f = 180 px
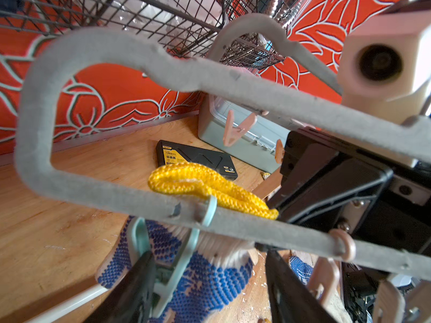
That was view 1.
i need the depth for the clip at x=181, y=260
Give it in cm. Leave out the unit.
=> 9.6
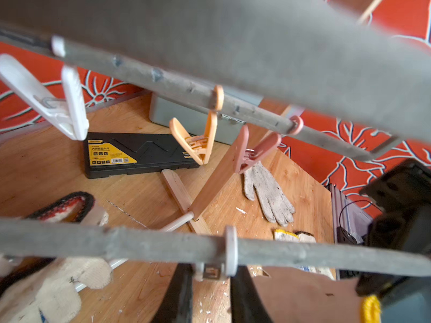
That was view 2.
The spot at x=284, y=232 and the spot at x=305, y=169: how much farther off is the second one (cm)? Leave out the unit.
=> 32.4
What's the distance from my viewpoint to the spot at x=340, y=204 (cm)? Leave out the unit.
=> 71.2
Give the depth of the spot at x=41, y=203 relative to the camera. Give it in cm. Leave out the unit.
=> 26.9
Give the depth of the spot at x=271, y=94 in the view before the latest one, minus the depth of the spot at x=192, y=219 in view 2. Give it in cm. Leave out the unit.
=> -28.7
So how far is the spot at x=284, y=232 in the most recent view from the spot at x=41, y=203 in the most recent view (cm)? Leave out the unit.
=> 49.9
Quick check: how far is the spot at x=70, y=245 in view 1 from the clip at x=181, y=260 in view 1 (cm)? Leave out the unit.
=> 26.9
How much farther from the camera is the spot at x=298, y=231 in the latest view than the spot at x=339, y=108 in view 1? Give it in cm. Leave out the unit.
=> 41.7
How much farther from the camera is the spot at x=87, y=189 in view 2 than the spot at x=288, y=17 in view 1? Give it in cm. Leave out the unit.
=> 6.3
